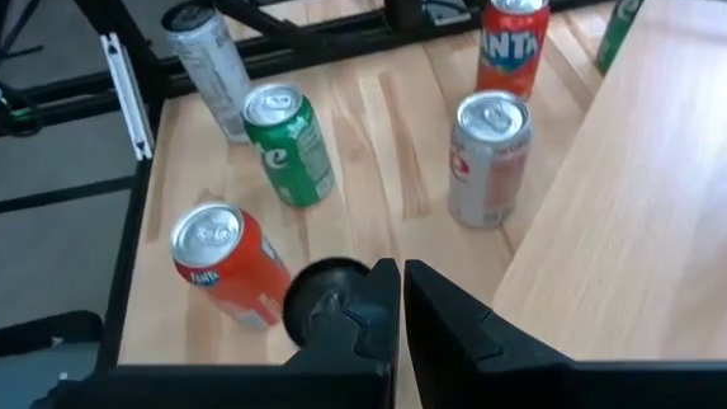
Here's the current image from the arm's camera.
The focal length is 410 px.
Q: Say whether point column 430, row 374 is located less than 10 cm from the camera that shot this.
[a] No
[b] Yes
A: b
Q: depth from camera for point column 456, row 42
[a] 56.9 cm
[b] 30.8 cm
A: a
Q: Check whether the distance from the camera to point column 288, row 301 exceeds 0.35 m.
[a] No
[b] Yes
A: a
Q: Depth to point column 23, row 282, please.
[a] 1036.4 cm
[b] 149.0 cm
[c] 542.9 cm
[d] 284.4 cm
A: b
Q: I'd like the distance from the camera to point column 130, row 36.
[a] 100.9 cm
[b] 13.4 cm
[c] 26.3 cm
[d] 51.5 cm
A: d
